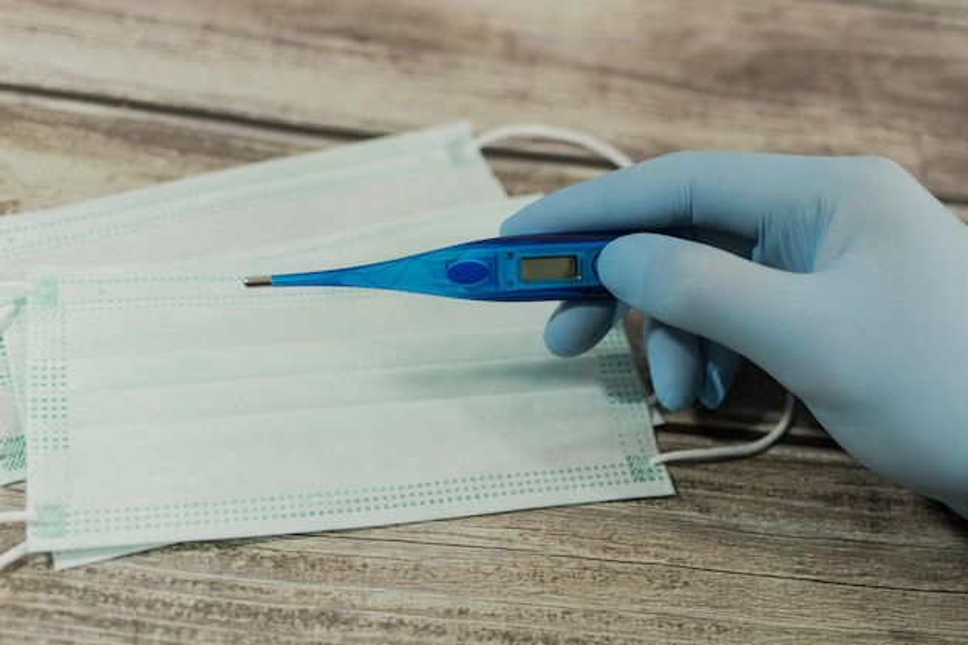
Q1. How long is the green surgical mask at column 308, row 404 in reality?
A1. About 0.167 m.

